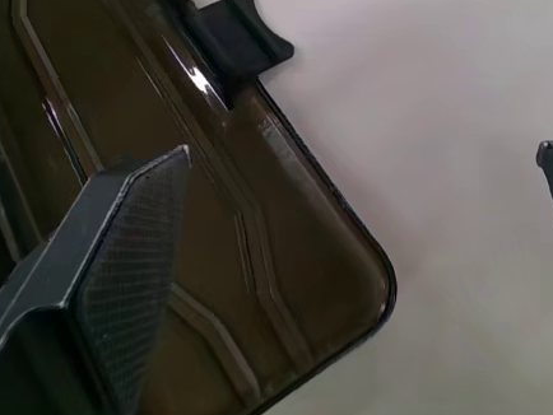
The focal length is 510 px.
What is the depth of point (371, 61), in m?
0.173
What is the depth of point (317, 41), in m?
0.179
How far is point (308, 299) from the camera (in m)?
0.136
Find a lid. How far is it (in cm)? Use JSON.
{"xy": [75, 68], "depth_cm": 17.7}
